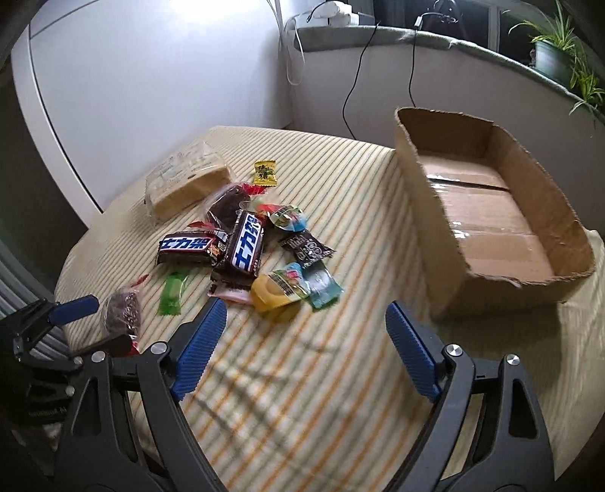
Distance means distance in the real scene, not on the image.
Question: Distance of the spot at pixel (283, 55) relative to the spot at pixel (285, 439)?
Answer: 790 mm.

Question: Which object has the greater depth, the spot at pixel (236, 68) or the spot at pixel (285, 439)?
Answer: The spot at pixel (236, 68).

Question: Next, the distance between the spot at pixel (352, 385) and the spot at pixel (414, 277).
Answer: 96 mm.

